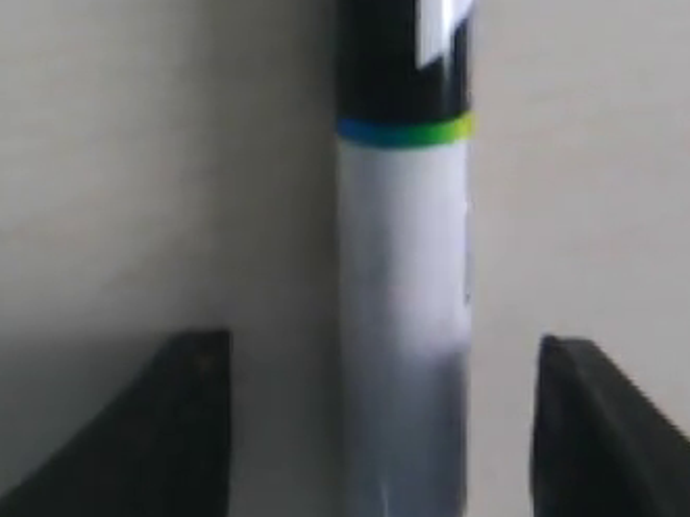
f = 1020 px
Q1. Tell which is farther away: the marker located at 407,313 or pixel 615,345.
A1. pixel 615,345

Q2. What is the depth value of pixel 674,478?
A2. approx. 8.8 cm

Q3. At what distance from the camera does pixel 51,315 appear?
A3. approx. 12.0 cm

Q4. How far back from the lens is pixel 522,253?
A4. approx. 12.8 cm

Q5. The marker located at 407,313 from pixel 51,315, distance?
A5. approx. 4.1 cm

